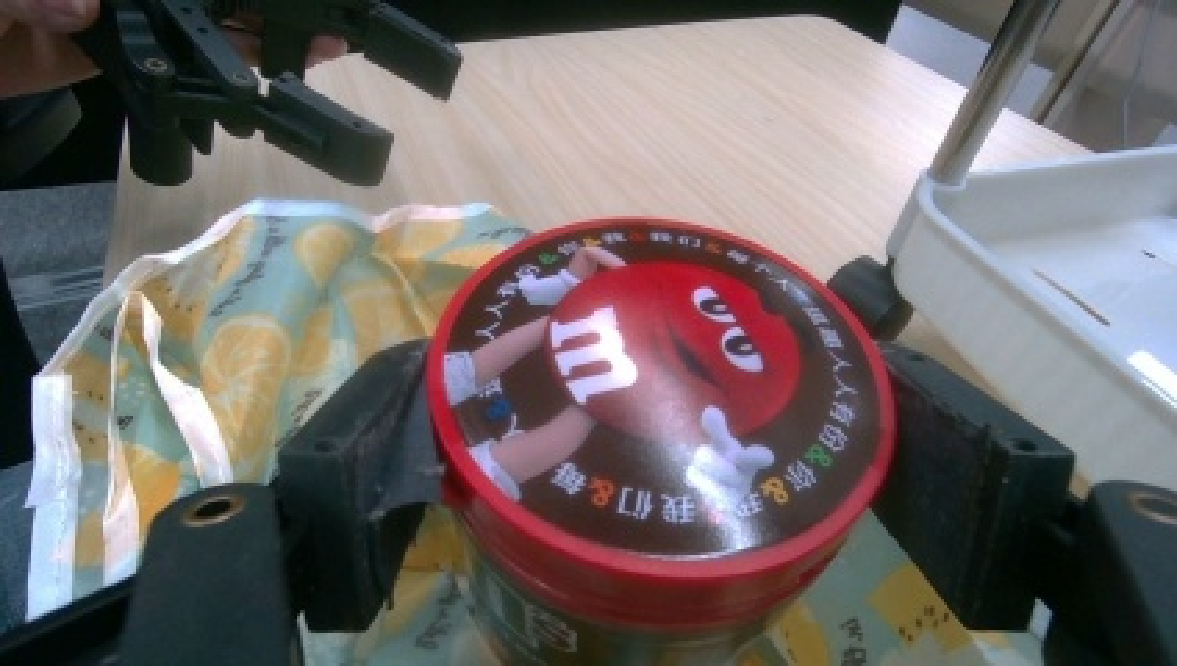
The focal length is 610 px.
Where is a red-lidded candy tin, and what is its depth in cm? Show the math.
Position in the image: (659, 392)
Edge pixels: (439, 441), (892, 441)
Size in the image = 892 - 439 = 453 px
True size: about 5.6 cm
Distance = focal length * true size / size in the image = 610 * 5.6 / 453 = 7.5 cm
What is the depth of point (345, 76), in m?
0.420
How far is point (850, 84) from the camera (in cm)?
46.6
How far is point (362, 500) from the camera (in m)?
0.067
